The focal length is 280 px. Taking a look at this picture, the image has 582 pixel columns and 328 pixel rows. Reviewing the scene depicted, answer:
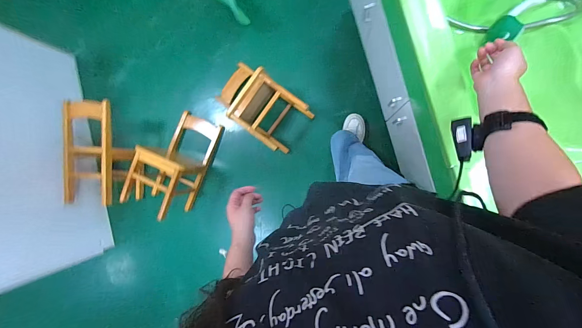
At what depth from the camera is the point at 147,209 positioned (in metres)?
1.704

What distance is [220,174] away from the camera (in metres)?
1.657

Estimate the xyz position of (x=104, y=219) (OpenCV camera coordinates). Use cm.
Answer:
(-113.6, 33.9, 170.8)

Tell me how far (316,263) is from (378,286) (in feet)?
0.194

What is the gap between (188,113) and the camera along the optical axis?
163.3 cm

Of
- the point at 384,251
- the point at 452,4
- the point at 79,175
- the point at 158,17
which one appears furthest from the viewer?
the point at 158,17

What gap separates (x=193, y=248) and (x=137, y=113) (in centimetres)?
93.8

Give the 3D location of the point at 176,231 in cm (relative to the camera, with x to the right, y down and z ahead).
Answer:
(-71.0, 41.8, 173.0)

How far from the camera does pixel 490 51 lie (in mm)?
524

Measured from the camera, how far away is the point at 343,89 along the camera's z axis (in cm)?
147.5

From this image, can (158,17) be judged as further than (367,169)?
Yes

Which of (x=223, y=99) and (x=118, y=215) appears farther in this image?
(x=118, y=215)

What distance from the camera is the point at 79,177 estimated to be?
60.92 inches

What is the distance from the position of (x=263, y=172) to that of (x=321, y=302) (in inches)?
58.04

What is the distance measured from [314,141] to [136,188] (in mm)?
1079

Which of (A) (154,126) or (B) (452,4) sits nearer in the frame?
(B) (452,4)

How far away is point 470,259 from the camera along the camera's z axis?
0.579 ft

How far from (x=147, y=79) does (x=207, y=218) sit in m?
0.953

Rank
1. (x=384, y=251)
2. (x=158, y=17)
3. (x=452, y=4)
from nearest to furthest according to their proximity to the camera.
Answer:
(x=384, y=251), (x=452, y=4), (x=158, y=17)

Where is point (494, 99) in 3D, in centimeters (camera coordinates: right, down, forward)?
(32.1, -10.1, 43.7)

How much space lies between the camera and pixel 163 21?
1717 millimetres

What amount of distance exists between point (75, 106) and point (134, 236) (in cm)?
81.4

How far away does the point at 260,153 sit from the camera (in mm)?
1639
